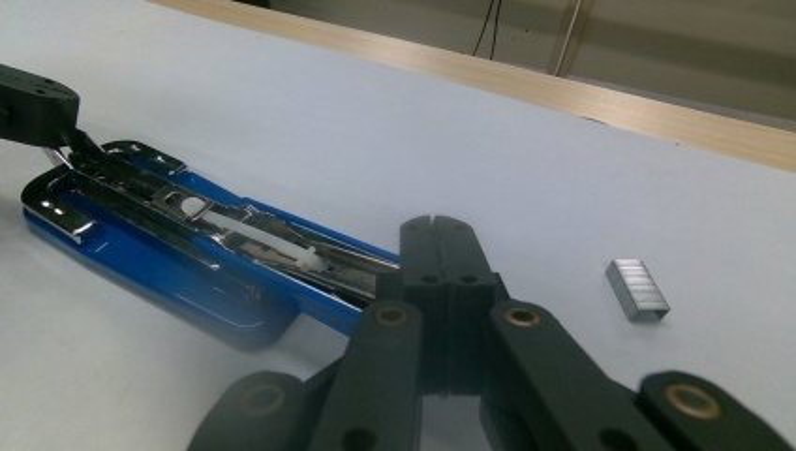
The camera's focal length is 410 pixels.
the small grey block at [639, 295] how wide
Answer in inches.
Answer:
0.6
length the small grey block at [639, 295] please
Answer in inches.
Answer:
1.0
